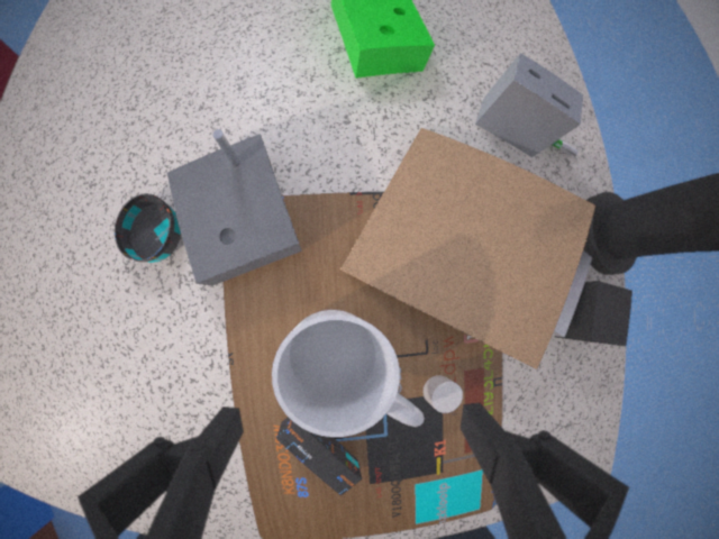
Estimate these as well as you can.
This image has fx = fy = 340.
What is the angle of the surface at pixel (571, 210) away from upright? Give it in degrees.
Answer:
Around 71°.
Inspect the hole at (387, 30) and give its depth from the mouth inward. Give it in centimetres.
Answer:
Around 0.6 cm.
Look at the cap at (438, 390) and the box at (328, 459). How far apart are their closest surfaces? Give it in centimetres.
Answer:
Around 7.8 cm.
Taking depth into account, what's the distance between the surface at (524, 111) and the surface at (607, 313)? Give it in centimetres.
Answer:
Around 19.0 cm.
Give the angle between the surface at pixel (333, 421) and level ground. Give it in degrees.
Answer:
Around 90°.
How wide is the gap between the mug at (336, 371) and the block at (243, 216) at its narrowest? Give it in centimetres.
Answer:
Around 5.0 cm.
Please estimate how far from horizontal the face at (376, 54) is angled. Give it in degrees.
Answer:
Around 89°.
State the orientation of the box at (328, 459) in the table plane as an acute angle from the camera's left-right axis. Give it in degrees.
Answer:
Around 48°.
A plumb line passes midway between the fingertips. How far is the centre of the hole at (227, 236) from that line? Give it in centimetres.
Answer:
Around 12.4 cm.
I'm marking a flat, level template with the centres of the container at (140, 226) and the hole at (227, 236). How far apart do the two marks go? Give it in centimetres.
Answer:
Around 8.1 cm.
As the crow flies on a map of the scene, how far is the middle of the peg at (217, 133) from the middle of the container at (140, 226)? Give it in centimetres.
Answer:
Around 9.3 cm.
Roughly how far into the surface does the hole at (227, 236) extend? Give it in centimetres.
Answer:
Around 0.4 cm.
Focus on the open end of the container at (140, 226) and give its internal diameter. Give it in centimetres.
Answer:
Around 5.4 cm.
